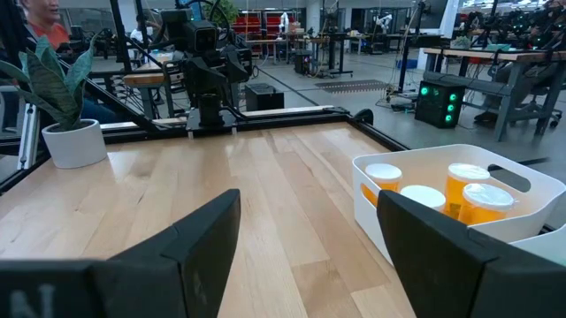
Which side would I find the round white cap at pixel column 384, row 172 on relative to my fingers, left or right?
Right
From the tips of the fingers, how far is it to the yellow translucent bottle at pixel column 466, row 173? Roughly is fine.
About 316 mm
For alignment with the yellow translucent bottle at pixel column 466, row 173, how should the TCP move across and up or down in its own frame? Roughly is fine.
213 mm right; 83 mm down
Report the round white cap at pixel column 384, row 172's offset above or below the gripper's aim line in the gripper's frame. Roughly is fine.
88 mm down
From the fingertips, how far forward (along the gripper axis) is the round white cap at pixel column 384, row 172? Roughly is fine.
About 230 mm
